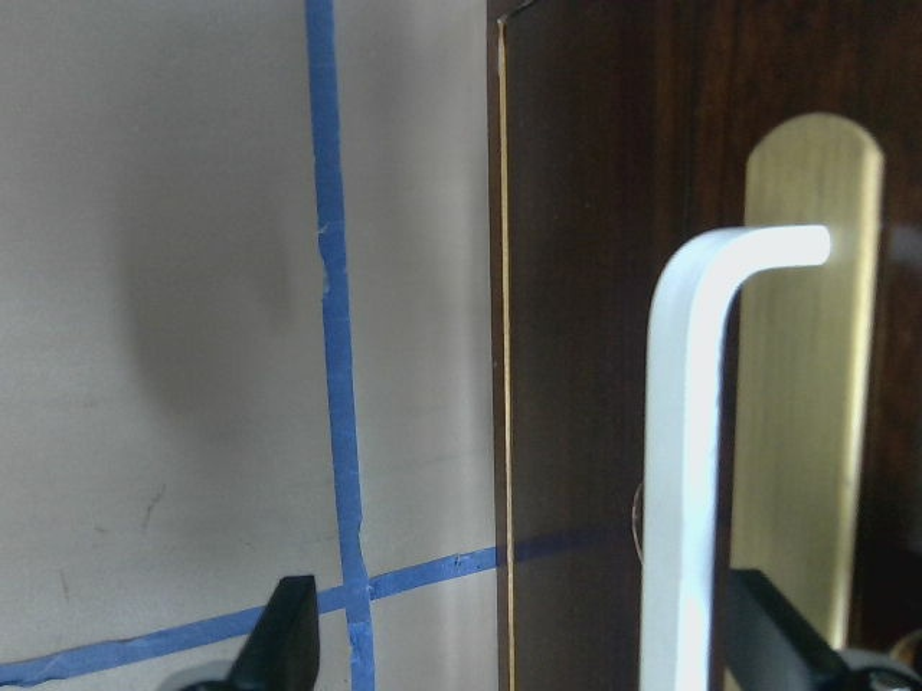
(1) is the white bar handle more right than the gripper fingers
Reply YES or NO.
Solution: YES
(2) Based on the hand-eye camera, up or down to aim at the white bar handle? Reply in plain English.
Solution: Move the hand up.
